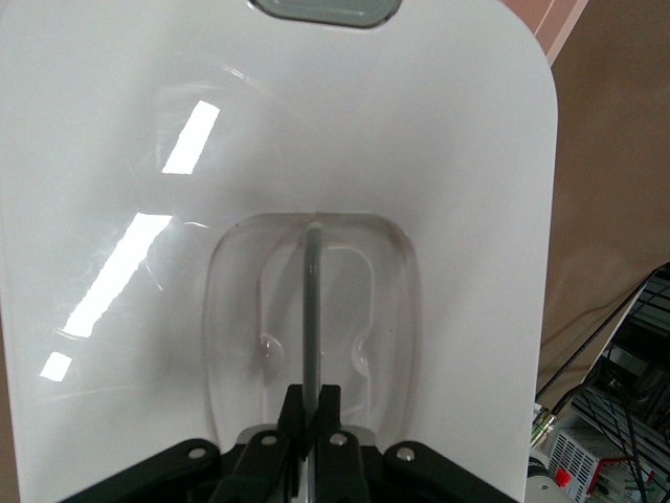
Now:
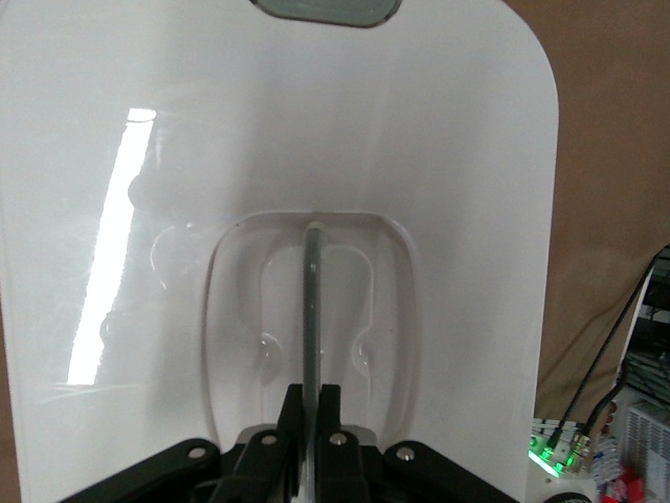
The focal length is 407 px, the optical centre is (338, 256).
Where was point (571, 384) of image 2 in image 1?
[549, 368]
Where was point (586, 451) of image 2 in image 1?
[547, 432]
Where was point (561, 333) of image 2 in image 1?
[556, 317]
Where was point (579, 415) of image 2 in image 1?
[548, 399]
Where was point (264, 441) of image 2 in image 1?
on the gripper
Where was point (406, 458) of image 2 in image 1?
on the gripper
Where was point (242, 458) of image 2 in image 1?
on the gripper
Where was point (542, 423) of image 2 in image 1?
hidden
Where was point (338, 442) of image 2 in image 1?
on the gripper
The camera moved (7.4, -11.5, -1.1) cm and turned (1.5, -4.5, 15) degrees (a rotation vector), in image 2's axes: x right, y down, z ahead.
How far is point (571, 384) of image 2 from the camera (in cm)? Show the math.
Match in image 1: (549, 368)
Lens distortion: small
Corrected for the turn = (549, 368) rotated by (-1.5, 4.5, -15) degrees = (617, 319)
Parallax in y = 319 − 384 = -65 px
Pixels from centre = 319 − 256 = 63 px
Depth = (focal length × move down − pixels from centre × move ahead) / parallax = (407 × (-11.5) − 63 × (-1.1)) / (-65) = (-4680.5 − (-69.3)) / (-65) = -4611.2 / (-65) = 70.9 cm
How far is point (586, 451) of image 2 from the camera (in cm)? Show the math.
Match in image 1: (547, 432)
Lens distortion: small
Corrected for the turn = (547, 432) rotated by (-1.5, 4.5, -15) degrees = (634, 385)
Parallax in y = 385 − 451 = -66 px
Pixels from centre = 385 − 256 = 129 px
Depth = (focal length × move down − pixels from centre × move ahead) / parallax = (407 × (-11.5) − 129 × (-1.1)) / (-66) = (-4680.5 − (-141.9)) / (-66) = -4538.6 / (-66) = 68.8 cm
